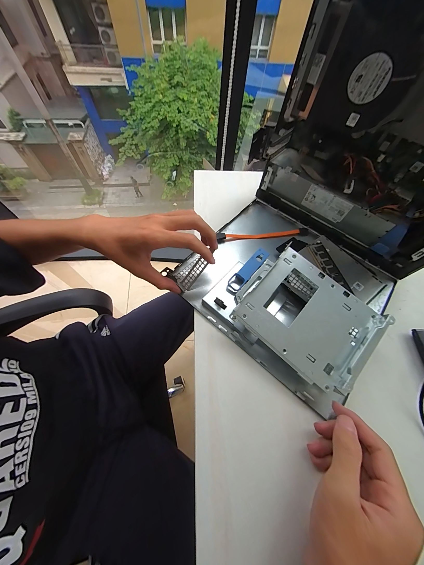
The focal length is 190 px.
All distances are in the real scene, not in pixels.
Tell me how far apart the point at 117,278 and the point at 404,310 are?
1.20 m

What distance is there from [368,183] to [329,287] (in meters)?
0.22

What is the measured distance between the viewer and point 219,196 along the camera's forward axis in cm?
41.8

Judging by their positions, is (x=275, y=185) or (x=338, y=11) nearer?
(x=338, y=11)

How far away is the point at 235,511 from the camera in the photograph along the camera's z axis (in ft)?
0.63

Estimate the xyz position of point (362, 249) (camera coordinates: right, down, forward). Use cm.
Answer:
(27.1, -6.0, 34.6)

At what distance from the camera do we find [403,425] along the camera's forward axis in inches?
9.03

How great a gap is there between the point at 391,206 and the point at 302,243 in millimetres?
131

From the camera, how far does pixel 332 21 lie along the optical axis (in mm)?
216

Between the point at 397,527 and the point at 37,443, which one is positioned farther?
the point at 37,443

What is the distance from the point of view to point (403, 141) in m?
0.28

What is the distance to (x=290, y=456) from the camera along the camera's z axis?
0.21m

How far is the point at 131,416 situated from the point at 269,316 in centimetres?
39.8

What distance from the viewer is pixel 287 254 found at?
26.6 centimetres

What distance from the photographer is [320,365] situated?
22.7cm

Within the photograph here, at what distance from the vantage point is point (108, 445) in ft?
1.20

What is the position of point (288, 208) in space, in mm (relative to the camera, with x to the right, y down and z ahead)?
(156, -151, 389)

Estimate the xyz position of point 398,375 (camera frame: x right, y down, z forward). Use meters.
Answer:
(0.254, 0.127, 0.261)

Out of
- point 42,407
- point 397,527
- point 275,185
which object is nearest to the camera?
point 397,527

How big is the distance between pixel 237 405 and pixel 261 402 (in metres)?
0.03

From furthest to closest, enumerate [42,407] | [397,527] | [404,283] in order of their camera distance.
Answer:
[404,283] → [42,407] → [397,527]

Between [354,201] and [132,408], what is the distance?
1.967ft

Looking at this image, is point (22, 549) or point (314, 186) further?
point (314, 186)
